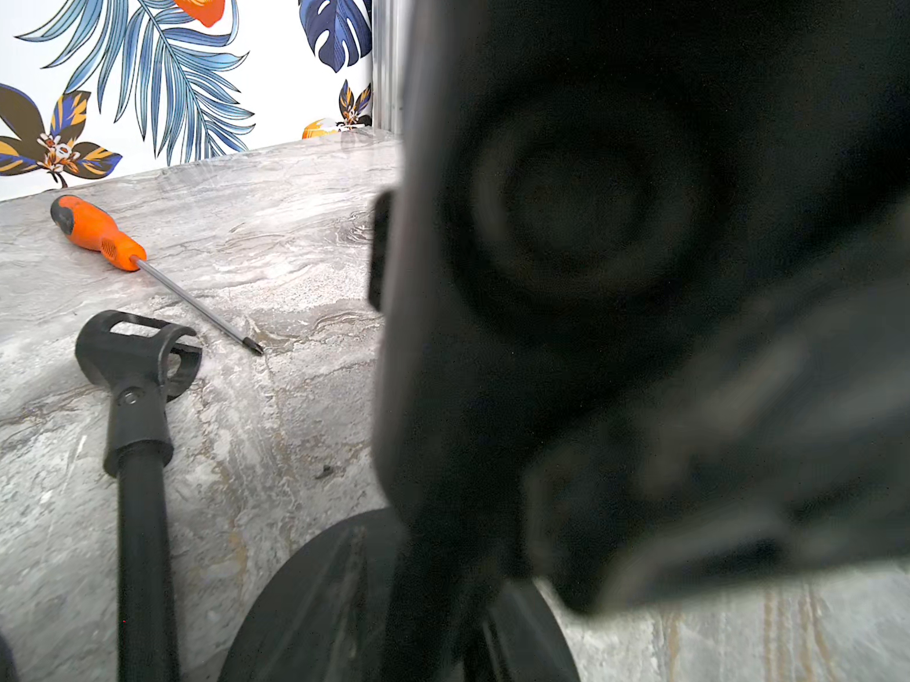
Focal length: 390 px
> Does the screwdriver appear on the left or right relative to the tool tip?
Left.
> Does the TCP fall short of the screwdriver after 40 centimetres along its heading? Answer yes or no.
No.
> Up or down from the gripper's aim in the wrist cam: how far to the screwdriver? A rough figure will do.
Up: 2 centimetres.
